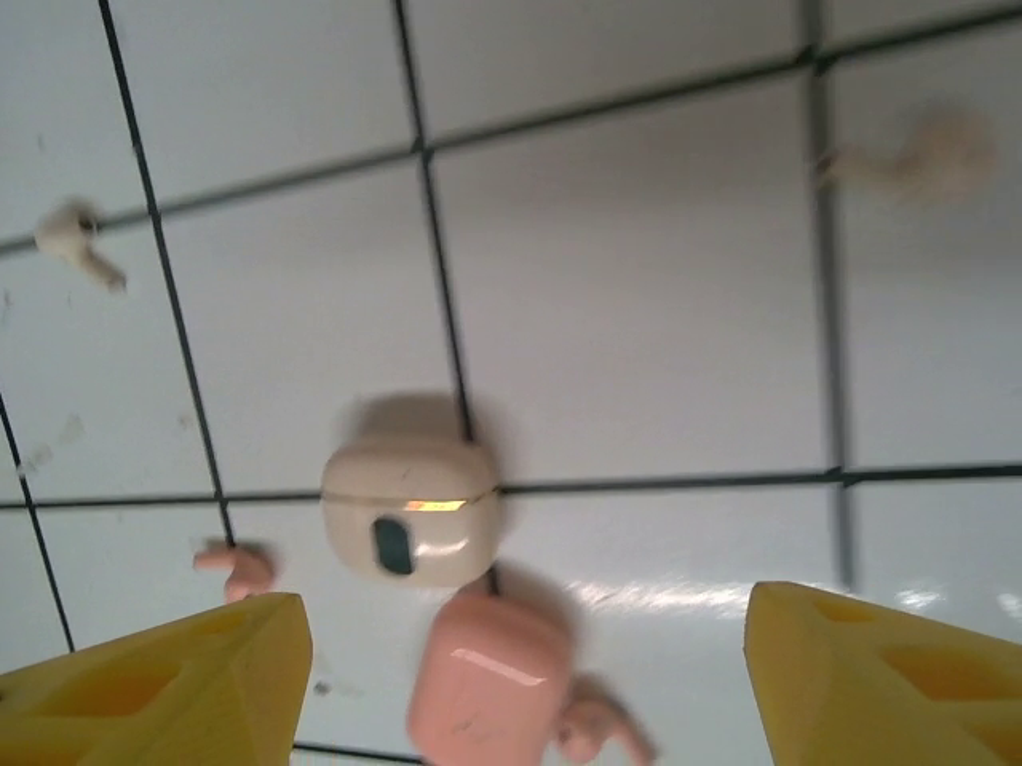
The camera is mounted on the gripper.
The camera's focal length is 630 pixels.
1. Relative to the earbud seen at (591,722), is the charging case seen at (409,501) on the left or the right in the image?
Left.
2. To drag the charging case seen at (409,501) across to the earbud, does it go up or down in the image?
Down.
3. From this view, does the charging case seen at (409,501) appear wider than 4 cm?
Yes.
